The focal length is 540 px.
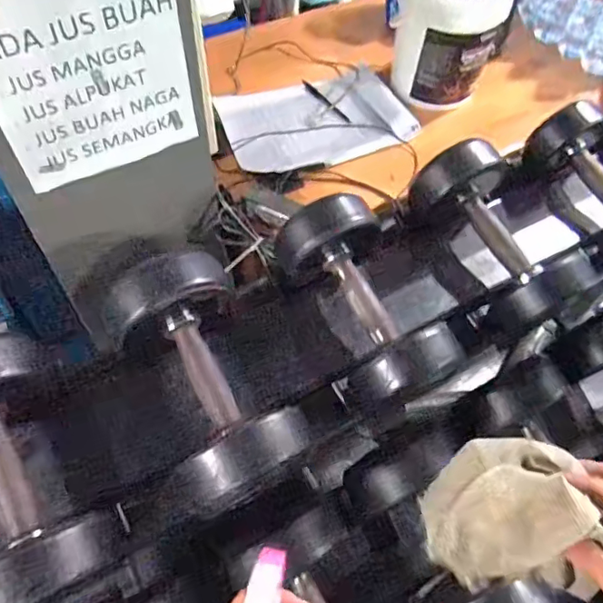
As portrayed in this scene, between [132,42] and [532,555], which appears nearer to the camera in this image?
[532,555]

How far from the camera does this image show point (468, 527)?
36.3 centimetres

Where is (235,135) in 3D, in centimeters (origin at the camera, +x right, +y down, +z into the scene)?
(-12.1, -30.6, 99.7)

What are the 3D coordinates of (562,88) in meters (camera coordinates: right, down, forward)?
(0.585, -0.477, 1.212)

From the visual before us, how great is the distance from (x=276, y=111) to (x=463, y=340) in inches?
23.39

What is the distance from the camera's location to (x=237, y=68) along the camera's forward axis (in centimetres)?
111.3

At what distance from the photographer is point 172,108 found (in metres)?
0.66

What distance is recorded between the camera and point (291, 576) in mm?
717

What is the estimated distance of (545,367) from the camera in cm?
81.9

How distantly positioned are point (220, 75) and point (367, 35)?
1.200ft

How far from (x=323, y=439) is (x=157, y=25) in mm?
556

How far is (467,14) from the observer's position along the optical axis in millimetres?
919

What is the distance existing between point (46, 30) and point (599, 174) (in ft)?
2.43

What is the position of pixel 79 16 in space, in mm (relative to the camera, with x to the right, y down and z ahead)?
(-216, -277, 526)

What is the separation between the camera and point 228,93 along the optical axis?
1086 millimetres

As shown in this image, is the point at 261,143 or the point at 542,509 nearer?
the point at 542,509

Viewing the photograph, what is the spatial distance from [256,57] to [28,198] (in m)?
0.67

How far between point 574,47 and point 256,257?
3.019 ft

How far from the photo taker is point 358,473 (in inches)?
29.68

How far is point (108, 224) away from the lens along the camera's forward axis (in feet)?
2.43

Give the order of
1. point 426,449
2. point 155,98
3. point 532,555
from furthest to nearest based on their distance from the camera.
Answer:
point 426,449
point 155,98
point 532,555

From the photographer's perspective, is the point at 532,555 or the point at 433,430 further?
the point at 433,430

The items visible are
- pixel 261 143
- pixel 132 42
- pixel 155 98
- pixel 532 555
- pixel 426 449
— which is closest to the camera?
pixel 532 555
